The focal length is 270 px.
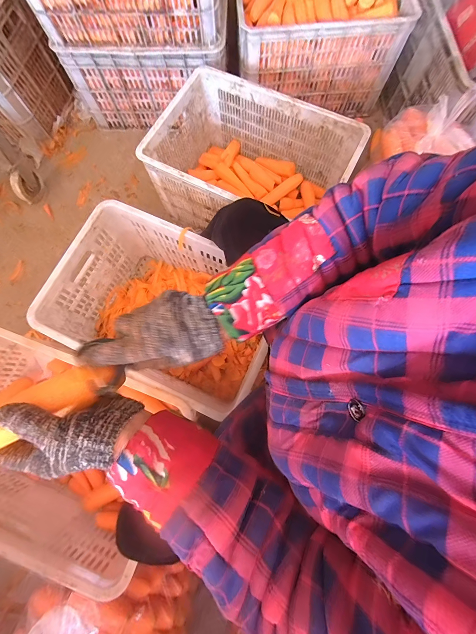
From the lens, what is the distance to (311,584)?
19.8 centimetres

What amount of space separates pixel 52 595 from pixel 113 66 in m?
1.355

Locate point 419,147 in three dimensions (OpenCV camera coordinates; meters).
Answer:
(0.463, -0.434, 0.693)

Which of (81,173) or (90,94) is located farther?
(81,173)

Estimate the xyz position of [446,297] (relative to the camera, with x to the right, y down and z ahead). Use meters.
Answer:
(0.115, -0.011, 0.149)

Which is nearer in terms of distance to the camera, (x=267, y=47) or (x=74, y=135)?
(x=267, y=47)

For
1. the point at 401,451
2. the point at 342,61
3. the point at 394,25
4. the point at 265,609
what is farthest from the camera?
the point at 342,61

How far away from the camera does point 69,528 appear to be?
612 millimetres

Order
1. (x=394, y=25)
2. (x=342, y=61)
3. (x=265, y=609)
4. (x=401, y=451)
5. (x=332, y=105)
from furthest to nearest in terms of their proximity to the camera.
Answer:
(x=332, y=105) > (x=342, y=61) > (x=394, y=25) > (x=265, y=609) > (x=401, y=451)

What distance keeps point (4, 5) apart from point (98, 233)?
0.811m

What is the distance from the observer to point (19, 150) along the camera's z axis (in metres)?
1.007

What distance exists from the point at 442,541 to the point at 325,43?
46.63 inches

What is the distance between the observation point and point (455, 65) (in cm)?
72.0

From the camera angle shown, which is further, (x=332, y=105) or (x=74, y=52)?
(x=332, y=105)

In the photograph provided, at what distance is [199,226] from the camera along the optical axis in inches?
35.97

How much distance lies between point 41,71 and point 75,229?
0.565m

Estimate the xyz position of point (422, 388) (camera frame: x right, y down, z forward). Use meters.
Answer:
(0.116, 0.045, 0.171)

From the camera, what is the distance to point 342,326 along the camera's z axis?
201mm

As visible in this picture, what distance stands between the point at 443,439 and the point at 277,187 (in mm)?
916

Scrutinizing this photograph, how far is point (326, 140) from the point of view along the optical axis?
78.3cm

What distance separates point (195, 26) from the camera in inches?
29.43

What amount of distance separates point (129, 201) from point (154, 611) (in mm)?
1122

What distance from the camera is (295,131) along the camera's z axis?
2.653 feet
